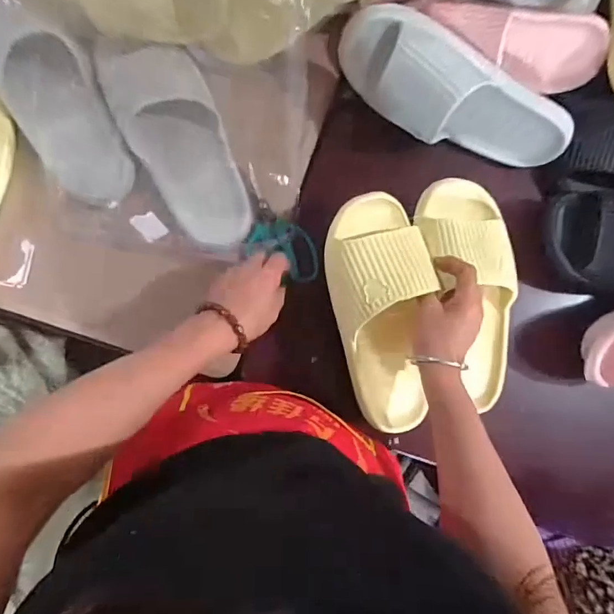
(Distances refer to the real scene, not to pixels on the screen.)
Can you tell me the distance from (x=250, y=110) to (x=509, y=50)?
32.3cm

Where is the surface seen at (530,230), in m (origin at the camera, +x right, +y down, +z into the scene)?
(0.294, -0.101, 0.579)

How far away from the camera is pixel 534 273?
581 millimetres

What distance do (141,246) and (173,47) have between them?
0.713 feet

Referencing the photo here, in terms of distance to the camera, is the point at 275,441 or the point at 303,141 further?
the point at 303,141

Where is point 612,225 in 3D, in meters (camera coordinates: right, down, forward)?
(0.341, -0.091, 0.491)

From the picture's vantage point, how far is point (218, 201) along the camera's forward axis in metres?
0.489

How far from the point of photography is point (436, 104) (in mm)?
456

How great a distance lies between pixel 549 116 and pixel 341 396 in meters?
0.396

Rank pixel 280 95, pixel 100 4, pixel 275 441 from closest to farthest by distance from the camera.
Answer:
pixel 275 441, pixel 100 4, pixel 280 95

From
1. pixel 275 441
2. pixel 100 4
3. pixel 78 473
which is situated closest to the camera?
pixel 78 473

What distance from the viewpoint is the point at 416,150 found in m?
0.564

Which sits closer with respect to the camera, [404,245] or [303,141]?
[404,245]

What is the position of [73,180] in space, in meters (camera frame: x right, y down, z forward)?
(-0.251, -0.136, 0.470)

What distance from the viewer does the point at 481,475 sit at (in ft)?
1.213

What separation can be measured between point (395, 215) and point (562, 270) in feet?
0.768

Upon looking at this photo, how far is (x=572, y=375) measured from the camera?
1.783 feet

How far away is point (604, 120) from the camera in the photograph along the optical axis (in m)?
0.535

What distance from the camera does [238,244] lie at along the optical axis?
1.633 feet

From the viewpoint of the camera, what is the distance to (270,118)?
0.517 metres

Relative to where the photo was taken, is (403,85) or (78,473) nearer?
(78,473)

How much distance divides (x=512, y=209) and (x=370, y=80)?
253mm

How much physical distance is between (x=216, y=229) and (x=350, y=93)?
9.46 inches
